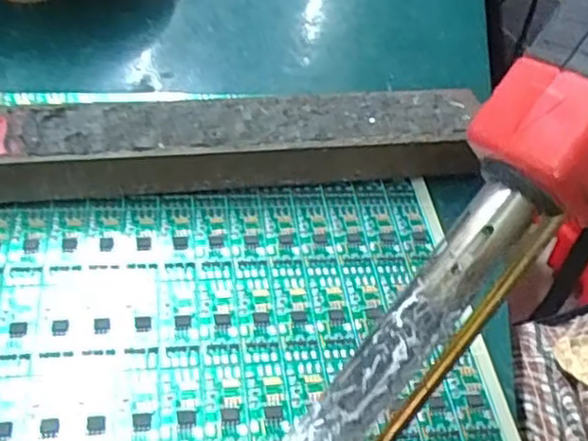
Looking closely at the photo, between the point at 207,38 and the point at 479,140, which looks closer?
the point at 479,140

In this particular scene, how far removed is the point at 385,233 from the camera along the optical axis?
0.25 metres

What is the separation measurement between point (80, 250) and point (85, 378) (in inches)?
1.86

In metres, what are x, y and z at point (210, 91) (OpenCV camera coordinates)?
(-0.035, -0.054, 0.297)

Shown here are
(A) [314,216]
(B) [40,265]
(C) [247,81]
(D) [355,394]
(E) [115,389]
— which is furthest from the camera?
(C) [247,81]

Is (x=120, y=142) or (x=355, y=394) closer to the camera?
(x=355, y=394)

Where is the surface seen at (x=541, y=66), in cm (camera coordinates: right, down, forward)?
(5.0, -3.1, 14.5)

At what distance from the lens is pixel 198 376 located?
8.06 inches

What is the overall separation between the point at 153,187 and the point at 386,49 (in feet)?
0.49

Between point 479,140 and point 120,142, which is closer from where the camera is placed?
point 479,140

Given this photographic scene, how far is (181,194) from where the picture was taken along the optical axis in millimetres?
252

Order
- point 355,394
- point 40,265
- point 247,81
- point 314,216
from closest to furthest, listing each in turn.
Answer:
point 355,394 < point 40,265 < point 314,216 < point 247,81

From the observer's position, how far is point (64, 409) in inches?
7.55

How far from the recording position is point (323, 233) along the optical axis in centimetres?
24.8

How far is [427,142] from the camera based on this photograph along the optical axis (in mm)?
260

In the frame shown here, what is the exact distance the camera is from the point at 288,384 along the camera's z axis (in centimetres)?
20.6

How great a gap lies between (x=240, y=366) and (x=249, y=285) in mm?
31

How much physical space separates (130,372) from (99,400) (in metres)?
0.01

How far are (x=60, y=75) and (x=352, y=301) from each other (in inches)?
6.16

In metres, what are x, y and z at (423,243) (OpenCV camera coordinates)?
(0.046, 0.008, 0.251)

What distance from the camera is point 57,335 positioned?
207 millimetres

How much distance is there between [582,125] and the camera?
13.6 centimetres

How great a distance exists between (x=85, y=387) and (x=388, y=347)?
0.308 ft
